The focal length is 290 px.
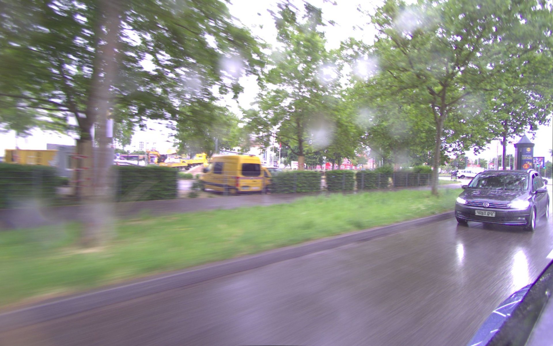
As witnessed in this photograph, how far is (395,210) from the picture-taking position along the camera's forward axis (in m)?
8.82

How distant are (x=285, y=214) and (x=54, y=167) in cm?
2238

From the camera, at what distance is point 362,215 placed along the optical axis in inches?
309

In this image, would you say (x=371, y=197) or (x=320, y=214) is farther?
(x=371, y=197)

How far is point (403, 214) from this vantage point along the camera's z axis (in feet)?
28.0

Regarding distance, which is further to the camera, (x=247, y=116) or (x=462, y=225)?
(x=247, y=116)

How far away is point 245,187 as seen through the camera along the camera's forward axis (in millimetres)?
16946

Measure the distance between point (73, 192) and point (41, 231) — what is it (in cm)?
863

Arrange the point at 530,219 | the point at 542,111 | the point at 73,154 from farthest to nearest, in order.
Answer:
the point at 542,111 > the point at 73,154 > the point at 530,219

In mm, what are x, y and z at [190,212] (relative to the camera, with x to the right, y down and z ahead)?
(-2700, 1342, 9359)

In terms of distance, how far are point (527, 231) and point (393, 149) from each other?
25.4 metres

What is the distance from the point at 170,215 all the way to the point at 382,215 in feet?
21.0

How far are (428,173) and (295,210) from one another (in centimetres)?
2673

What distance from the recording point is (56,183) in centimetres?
2007

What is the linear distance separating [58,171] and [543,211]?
90.3ft

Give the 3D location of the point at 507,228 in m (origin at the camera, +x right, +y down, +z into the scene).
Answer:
(6.40, 1.53, 7.79)

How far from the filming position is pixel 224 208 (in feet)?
33.3

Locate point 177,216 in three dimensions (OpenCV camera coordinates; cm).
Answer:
(-276, 130, 828)

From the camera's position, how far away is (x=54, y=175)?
74.1 feet

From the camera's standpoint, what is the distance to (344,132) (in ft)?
68.9

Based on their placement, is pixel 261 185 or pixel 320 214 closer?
pixel 320 214

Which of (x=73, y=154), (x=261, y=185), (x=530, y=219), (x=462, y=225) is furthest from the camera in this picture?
(x=261, y=185)

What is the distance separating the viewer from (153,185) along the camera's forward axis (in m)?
12.6
